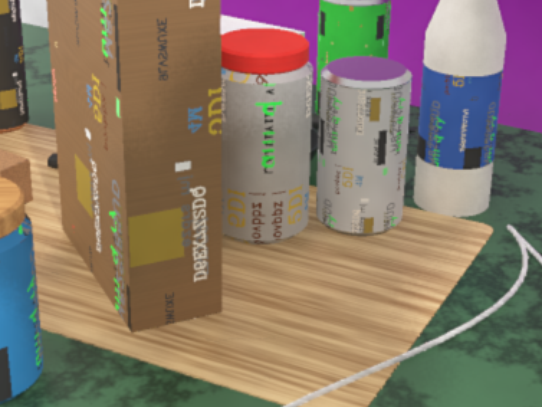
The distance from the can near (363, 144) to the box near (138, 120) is 8 inches.
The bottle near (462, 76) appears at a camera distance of 32 inches.
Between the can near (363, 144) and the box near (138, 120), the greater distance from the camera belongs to the can.
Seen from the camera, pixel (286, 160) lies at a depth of 30 inches.
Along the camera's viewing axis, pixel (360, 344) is 27 inches out.
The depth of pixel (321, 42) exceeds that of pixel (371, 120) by 9 inches.
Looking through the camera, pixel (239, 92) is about 29 inches away.
